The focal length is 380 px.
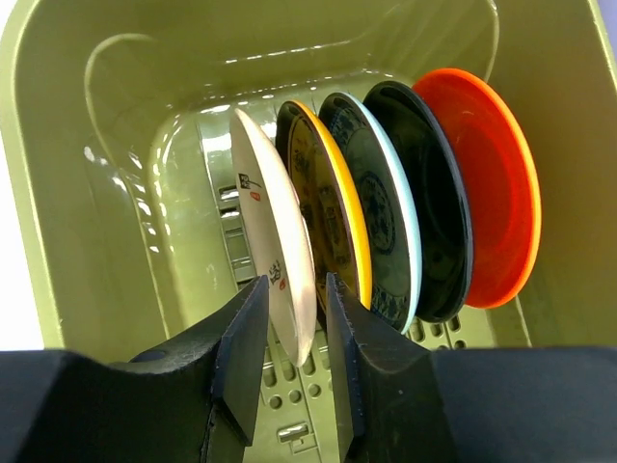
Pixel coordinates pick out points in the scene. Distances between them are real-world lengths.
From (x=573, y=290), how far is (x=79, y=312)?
10.65 inches

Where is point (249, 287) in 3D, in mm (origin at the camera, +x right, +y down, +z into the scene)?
(-21, 18, 129)

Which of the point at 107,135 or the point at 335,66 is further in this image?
the point at 335,66

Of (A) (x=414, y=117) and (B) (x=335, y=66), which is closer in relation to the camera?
(A) (x=414, y=117)

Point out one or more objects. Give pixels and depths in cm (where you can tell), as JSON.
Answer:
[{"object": "black plate", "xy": [444, 212], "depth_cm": 18.1}, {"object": "cream plate", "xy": [275, 222], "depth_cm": 16.6}, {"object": "red plate", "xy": [496, 184], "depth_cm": 20.6}, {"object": "yellow plate", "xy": [323, 202]}, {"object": "pale-rimmed patterned plate", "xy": [381, 212]}]

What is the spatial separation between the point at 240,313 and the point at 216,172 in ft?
0.71

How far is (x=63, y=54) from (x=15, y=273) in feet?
0.67

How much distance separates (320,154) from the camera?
20.5 centimetres

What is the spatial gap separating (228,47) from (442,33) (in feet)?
0.47

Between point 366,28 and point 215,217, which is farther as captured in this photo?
point 215,217

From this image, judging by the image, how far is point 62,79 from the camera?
17.2cm

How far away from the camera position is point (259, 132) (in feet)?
0.60

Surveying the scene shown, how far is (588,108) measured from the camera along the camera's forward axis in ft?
0.64

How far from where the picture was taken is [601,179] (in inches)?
7.81

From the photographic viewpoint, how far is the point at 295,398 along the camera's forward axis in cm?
29.2

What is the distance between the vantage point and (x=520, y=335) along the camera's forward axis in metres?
0.29

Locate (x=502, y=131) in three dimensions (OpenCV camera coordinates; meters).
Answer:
(0.094, -0.050, 0.184)

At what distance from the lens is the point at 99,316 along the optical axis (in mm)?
173
